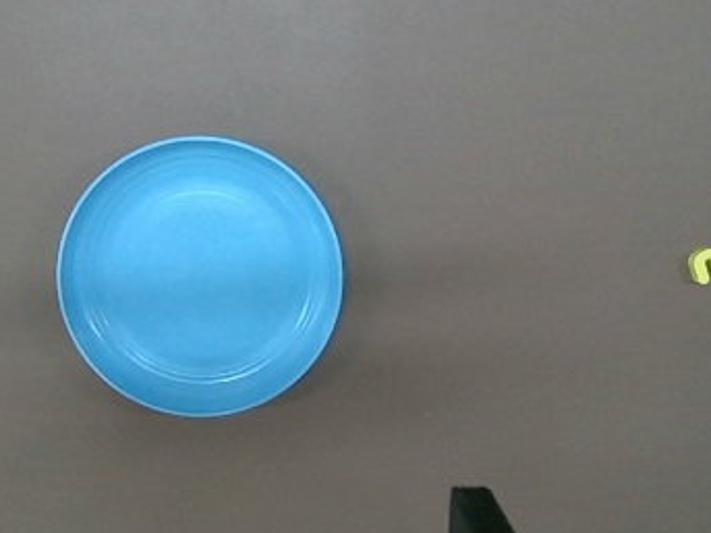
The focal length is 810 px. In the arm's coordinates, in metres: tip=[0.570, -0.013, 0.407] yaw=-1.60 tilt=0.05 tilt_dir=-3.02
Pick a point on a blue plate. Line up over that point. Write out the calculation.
Blue plate: at (200, 276)
Spot straight below the gripper: (247, 208)
Offset right in the picture: about -0.035 m
Offset up in the picture: about -0.048 m
Picture right, in the arm's axes = (cos(yaw), sin(yaw)) = (cos(-1.60), sin(-1.60)) = (-0.029, -1.000)
Picture up, in the arm's axes = (-sin(yaw), cos(yaw)) = (1.000, -0.029)
Move = offset right * picture right + offset up * picture up = -0.035 * (-0.029, -1.000) + (-0.048) * (1.000, -0.029) = (-0.047, 0.036) m
Target = tip + move = (0.570, -0.013) + (-0.047, 0.036) = (0.523, 0.023) m
Distance to move = sqrt((-0.047)^2 + 0.036^2) = 0.059 m
Lined up before moving (within 0.02 m)? 0.059 >= 0.02, so no
